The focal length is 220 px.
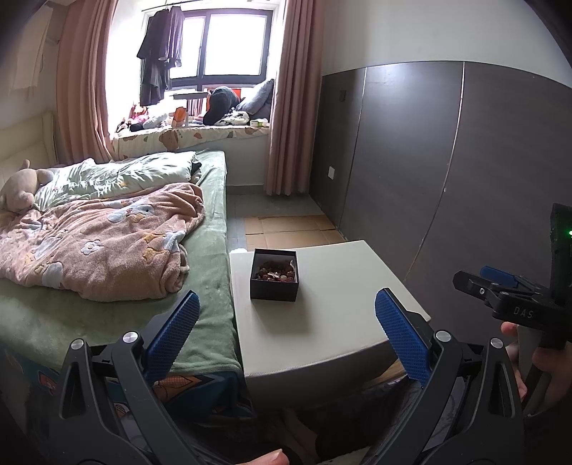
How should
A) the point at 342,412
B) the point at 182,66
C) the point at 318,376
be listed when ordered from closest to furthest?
the point at 318,376 → the point at 342,412 → the point at 182,66

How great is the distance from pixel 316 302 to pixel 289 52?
1837mm

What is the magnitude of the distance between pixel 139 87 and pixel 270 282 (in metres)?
2.993

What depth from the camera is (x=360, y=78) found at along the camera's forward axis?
1.150 m

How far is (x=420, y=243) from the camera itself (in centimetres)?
87.2

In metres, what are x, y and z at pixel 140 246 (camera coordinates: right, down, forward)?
(-0.365, 0.043, 0.460)

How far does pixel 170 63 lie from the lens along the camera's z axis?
160.1 cm

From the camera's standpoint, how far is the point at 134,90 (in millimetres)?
1824

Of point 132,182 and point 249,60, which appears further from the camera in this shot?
point 249,60

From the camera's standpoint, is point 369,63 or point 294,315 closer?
point 294,315

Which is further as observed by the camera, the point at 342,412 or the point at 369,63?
the point at 369,63

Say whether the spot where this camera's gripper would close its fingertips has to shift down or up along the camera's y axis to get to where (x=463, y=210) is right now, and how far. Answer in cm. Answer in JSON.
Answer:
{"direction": "up", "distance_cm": 10.4}

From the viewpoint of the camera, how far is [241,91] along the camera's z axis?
2363mm

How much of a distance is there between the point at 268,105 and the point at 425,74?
62.07 inches

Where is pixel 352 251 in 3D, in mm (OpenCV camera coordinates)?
(207, 71, 669)

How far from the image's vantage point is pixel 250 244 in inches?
56.58

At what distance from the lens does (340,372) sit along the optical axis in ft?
1.353

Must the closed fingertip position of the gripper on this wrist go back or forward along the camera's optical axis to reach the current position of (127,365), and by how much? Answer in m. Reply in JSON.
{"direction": "back", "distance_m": 0.081}

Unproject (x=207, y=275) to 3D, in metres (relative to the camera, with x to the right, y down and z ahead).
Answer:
(-0.204, 0.118, 0.533)

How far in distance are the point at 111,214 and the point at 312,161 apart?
1825 mm

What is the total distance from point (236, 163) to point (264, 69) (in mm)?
1519

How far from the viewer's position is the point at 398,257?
1.020 meters

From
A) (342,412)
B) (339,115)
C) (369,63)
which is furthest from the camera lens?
(339,115)

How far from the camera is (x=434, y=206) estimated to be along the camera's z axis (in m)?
0.776

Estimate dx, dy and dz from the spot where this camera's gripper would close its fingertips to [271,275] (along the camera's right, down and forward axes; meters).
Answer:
(-0.034, 0.075, 0.378)

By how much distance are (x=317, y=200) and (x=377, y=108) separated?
109.4cm

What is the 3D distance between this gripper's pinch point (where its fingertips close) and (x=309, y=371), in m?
0.331
